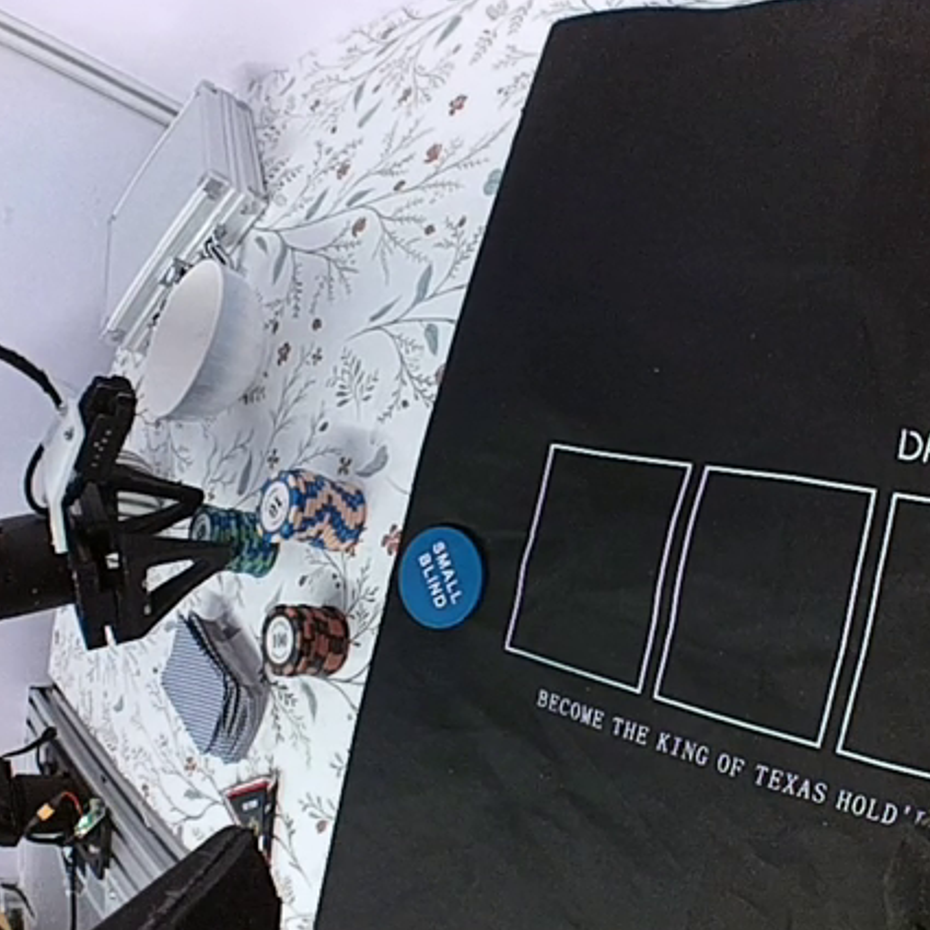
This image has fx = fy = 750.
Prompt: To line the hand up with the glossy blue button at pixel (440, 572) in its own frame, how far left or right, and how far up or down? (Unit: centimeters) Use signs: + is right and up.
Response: (-6.4, -9.8)

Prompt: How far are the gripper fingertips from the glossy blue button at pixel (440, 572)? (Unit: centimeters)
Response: 26.9

